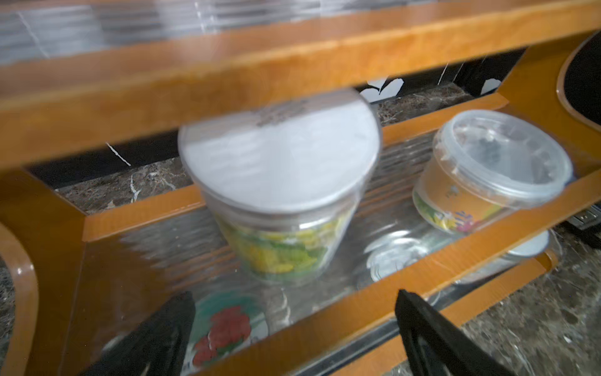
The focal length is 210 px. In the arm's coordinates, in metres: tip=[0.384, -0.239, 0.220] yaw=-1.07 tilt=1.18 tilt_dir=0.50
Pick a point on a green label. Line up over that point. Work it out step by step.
Green label: at (288, 252)
Spot straight below the gripper: (294, 320)
Offset right in the image ~ -0.003 m
Offset up in the image ~ 0.015 m
Image right, in the arm's axes = (cos(yaw), sin(yaw)) = (cos(-1.07), sin(-1.07)) = (0.480, -0.877)
Image up, in the arm's axes = (-sin(yaw), cos(yaw)) = (0.877, 0.480)
Move = offset right * image right + offset up * image up = -0.003 * (0.480, -0.877) + 0.015 * (0.877, 0.480) = (0.012, 0.010) m
Goal = tip + move = (0.384, -0.239) + (0.012, 0.010) = (0.396, -0.229) m
Length of the move = sqrt(0.012**2 + 0.010**2) = 0.016 m
Lined up before moving (within 0.02 m)? 0.016 < 0.02, so yes
